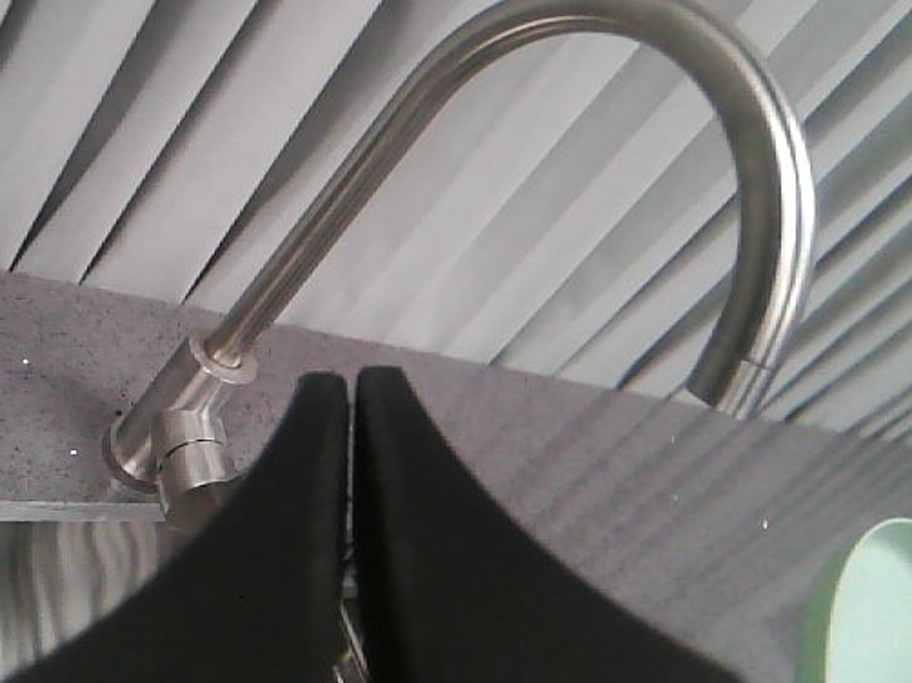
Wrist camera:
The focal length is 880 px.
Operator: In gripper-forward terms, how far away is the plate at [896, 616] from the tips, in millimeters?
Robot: 235 millimeters along the approach axis.
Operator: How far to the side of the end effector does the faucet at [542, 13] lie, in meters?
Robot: Maybe 0.082 meters right.
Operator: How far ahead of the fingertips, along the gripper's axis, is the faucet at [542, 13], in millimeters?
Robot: 277 millimeters more.
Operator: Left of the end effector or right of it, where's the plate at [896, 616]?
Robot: The answer is right.
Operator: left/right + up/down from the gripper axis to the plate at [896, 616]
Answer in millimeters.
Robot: Move 271 millimeters right and 270 millimeters down.
